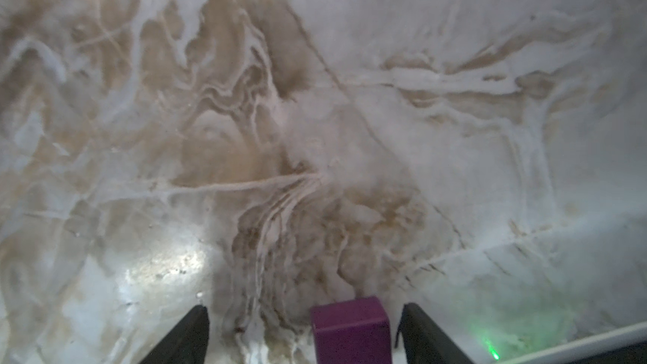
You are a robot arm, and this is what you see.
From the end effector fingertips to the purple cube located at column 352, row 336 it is 1.7 cm.
